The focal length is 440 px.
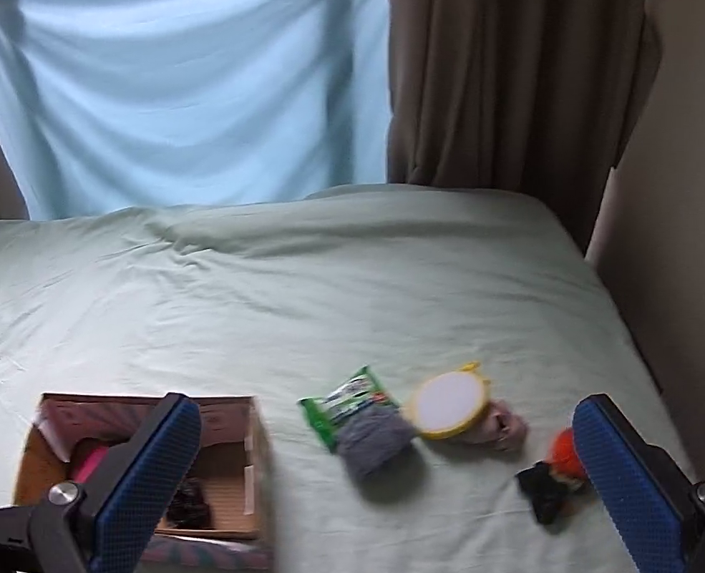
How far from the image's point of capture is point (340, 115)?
1042mm

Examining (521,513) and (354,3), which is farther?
(354,3)

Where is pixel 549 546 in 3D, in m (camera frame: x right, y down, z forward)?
(0.217, 0.300, 0.399)

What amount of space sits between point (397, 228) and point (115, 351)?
0.548 meters

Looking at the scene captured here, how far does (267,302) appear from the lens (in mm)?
717

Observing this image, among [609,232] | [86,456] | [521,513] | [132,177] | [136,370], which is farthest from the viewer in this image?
[132,177]

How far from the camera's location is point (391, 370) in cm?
61.0

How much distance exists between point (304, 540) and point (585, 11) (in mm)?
1042

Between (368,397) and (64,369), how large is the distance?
506 millimetres

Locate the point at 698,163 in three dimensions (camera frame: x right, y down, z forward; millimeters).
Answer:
(620, -220, 587)

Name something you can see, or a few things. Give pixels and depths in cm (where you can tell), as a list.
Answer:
- green packet [344,403]: 54.2 cm
- orange pompom [563,446]
- open cardboard box [259,458]: 44.6 cm

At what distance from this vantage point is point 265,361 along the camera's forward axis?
630 millimetres

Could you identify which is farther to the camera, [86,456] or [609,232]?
[609,232]

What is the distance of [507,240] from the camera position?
787 mm

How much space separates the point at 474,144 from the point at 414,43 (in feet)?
0.869

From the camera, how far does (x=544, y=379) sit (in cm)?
57.7

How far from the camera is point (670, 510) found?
0.195 ft

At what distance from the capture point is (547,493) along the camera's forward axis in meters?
0.421
